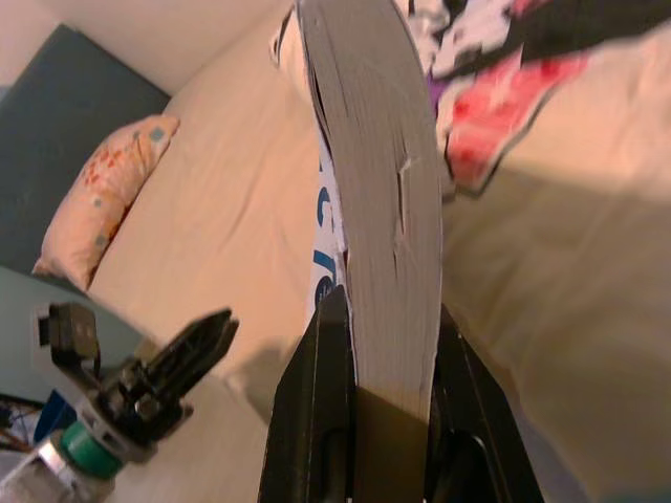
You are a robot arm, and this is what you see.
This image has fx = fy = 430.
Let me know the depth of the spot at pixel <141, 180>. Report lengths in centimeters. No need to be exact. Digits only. 135
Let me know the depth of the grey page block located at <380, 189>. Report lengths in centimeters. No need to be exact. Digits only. 7
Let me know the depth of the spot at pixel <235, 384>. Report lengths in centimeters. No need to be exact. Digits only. 48
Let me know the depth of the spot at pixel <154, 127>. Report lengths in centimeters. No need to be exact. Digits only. 133
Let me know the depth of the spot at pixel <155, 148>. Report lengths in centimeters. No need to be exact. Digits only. 133
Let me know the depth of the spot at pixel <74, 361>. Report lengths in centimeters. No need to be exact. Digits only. 29
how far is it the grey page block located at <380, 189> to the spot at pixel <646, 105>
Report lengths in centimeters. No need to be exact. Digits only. 16
